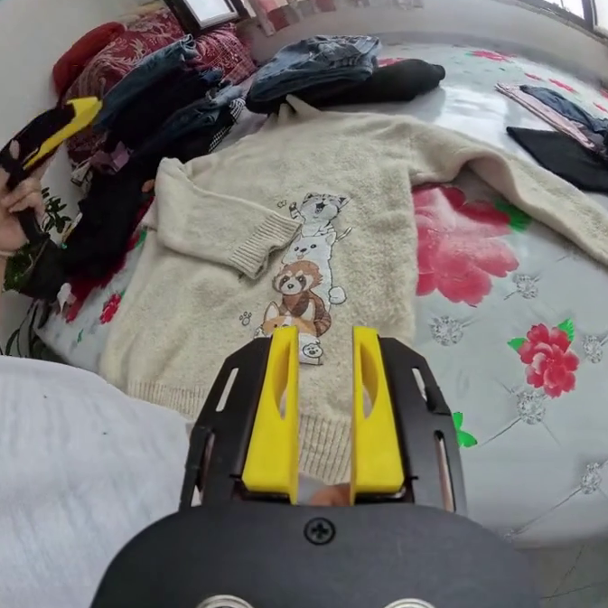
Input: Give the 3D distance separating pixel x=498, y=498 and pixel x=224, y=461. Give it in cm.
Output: I get 24.8cm.
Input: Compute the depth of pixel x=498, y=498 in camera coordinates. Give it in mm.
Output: I'd estimate 141mm.
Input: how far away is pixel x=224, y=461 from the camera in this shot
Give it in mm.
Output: Looks like 59mm.
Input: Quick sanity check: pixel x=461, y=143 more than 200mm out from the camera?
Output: Yep.
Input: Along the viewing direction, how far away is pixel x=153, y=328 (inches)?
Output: 13.3in, roughly.
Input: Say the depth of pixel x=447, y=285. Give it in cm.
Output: That's 25.7cm.
